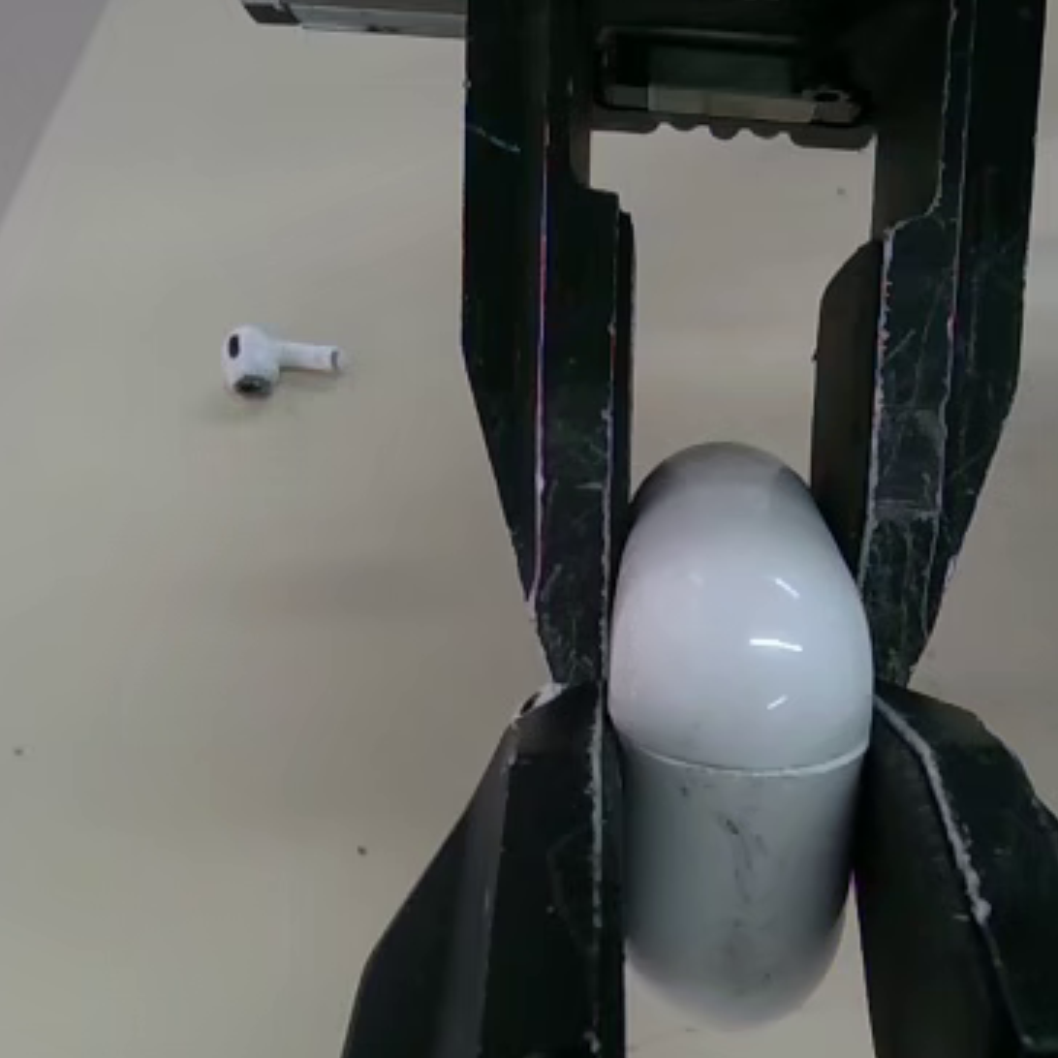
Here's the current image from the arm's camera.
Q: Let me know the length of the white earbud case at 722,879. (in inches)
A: It measures roughly 1.8 inches.
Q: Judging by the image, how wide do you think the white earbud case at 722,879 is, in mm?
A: roughly 18 millimetres
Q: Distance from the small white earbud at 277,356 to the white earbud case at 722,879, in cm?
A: It comes to 23.8 centimetres.
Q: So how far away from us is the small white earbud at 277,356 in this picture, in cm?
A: I'd say 28.0 centimetres.
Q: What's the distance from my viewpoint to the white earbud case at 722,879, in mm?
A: 81 millimetres.
